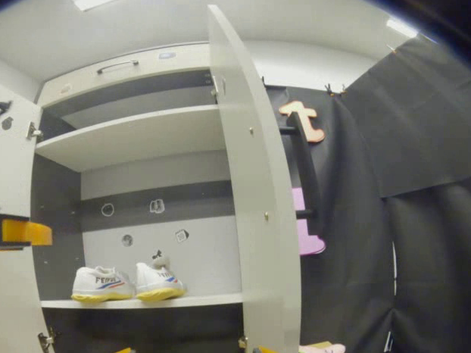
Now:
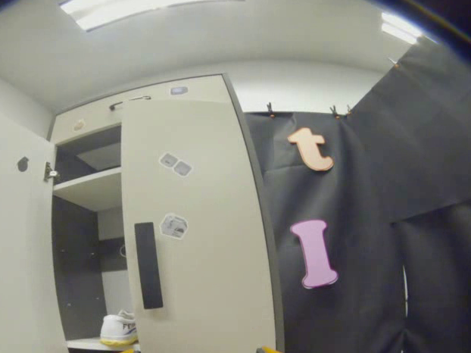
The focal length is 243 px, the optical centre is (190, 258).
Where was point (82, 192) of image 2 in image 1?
[66, 152]
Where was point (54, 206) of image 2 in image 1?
[35, 164]
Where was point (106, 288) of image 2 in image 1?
[86, 249]
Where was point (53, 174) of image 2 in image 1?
[36, 133]
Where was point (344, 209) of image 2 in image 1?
[335, 181]
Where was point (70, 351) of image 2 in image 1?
[43, 311]
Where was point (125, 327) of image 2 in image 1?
[98, 281]
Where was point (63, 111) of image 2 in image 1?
[50, 78]
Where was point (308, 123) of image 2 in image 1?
[301, 98]
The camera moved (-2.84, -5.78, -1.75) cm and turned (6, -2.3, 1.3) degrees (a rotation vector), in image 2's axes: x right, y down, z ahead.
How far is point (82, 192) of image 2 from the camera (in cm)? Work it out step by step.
In image 1: (66, 152)
Lens distortion: too large to triangulate
Depth by eye ≈ 59.3 cm
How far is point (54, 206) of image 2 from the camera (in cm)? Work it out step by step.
In image 1: (35, 164)
Lens distortion: too large to triangulate
Depth by eye ≈ 55.3 cm
